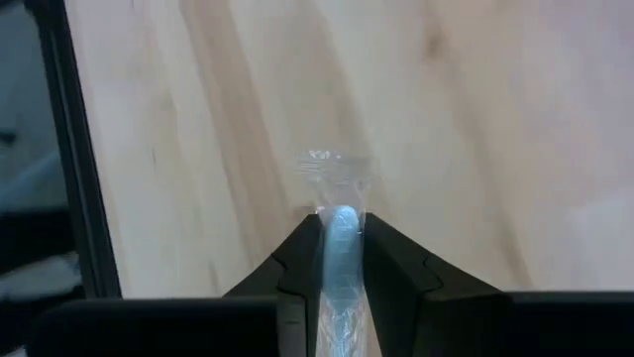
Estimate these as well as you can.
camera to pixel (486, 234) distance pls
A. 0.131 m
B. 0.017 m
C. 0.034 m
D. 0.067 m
A
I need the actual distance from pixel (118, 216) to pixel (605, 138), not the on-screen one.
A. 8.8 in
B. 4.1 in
A
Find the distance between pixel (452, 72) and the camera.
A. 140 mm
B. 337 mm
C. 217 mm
A
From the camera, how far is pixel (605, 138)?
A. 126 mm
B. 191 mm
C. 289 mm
A
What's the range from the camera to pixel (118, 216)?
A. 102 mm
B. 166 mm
B
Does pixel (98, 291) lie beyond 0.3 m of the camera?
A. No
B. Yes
A
